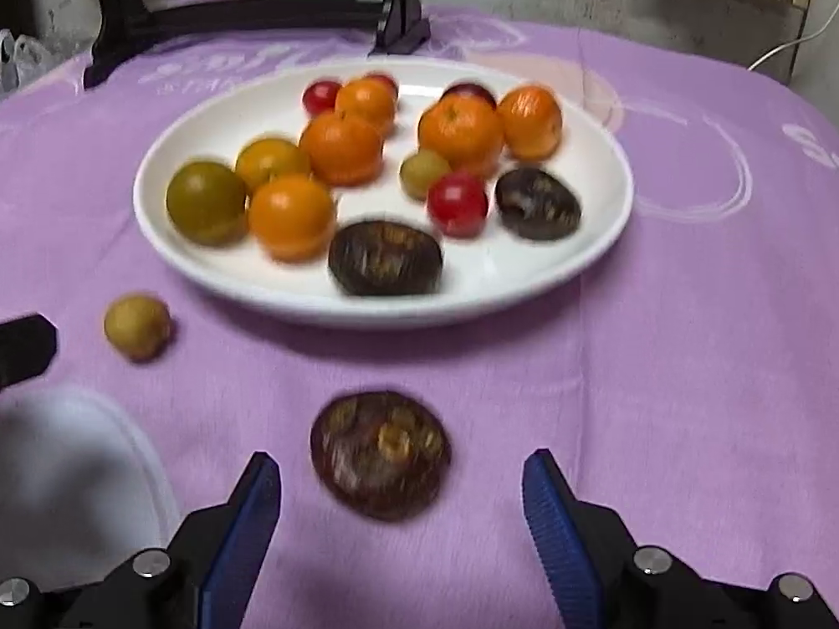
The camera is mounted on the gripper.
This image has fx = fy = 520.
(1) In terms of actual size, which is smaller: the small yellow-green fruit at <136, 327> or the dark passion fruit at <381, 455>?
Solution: the small yellow-green fruit
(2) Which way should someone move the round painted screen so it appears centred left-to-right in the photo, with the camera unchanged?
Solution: right
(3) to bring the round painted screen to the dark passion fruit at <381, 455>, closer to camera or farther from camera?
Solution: closer
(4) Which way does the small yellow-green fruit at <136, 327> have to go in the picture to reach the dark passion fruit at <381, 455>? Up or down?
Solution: down
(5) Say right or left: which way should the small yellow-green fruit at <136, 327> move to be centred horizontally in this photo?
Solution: right
